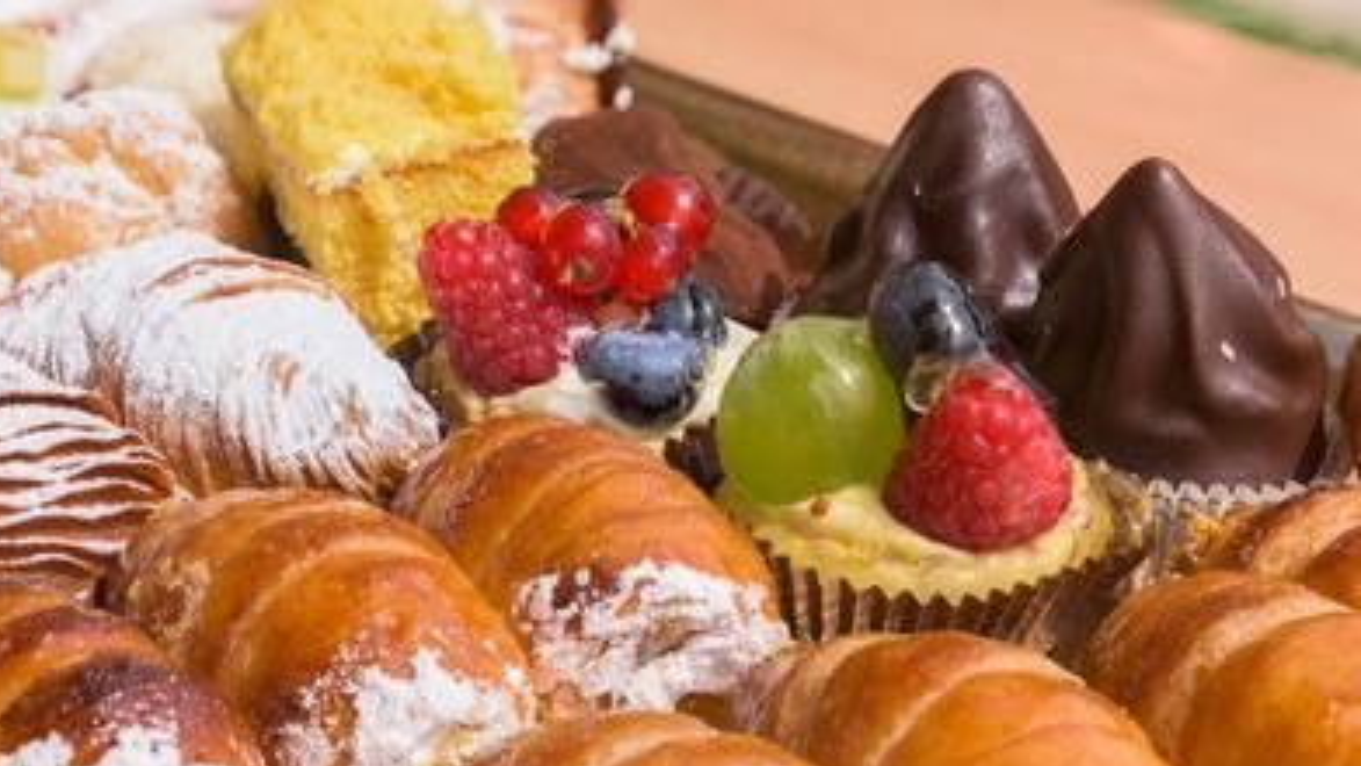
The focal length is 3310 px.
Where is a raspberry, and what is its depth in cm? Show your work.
Position in the image: (983, 464)
Edges: (934, 537), (1028, 388)
Apparent size = √((1028 - 934)² + (537 - 388)²) = 176 px
Actual size ≈ 1.9 cm
Depth = focal length × actual size / apparent size = 3310 × 1.9 / 176 = 35.7 cm
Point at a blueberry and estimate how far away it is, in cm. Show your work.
Position in the image: (924, 318)
Edges: (868, 308), (993, 332)
Apparent size = √((993 - 868)² + (332 - 308)²) = 127 px
Actual size ≈ 1.4 cm
Depth = focal length × actual size / apparent size = 3310 × 1.4 / 127 = 36.5 cm
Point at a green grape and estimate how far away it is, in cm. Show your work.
Position in the image: (809, 412)
Edges: (736, 482), (871, 349)
Apparent size = √((871 - 736)² + (482 - 349)²) = 190 px
Actual size ≈ 2.1 cm
Depth = focal length × actual size / apparent size = 3310 × 2.1 / 190 = 36.6 cm
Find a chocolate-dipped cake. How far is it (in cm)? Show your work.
Position in the image: (1174, 339)
Edges: (1087, 217), (1275, 482)
Apparent size = √((1275 - 1087)² + (482 - 217)²) = 325 px
Actual size ≈ 3.8 cm
Depth = focal length × actual size / apparent size = 3310 × 3.8 / 325 = 38.7 cm
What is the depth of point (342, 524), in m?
0.327
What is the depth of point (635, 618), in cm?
33.1
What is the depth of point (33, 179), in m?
0.435
